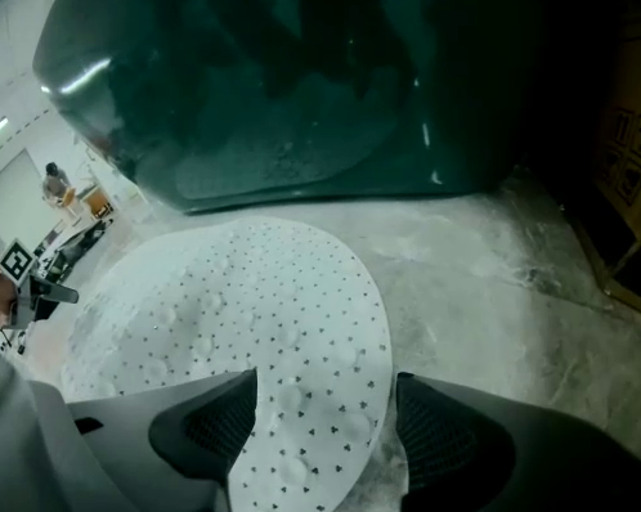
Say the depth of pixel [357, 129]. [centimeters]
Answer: 21.7 centimeters.
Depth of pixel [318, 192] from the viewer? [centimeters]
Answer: 30.6 centimeters.
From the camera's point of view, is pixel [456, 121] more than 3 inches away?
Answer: Yes.
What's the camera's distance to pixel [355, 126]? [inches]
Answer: 8.5 inches.
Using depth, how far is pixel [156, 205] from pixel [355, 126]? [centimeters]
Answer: 84.1 centimeters.
